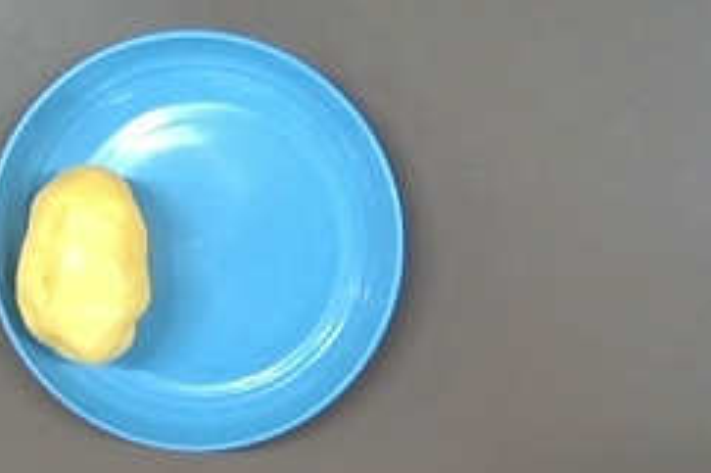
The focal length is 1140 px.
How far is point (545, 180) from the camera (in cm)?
54.8
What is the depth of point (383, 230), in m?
0.54
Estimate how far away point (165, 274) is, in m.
0.56
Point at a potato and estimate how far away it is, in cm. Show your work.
Location: (83, 262)
Endpoints: (83, 165), (83, 362)
Span in the image = 362 - 165 = 197 px
Physical span ~ 8.9 cm
Distance from the camera = focal length * physical span / span in the image = 1140 * 8.9 / 197 = 51.5 cm
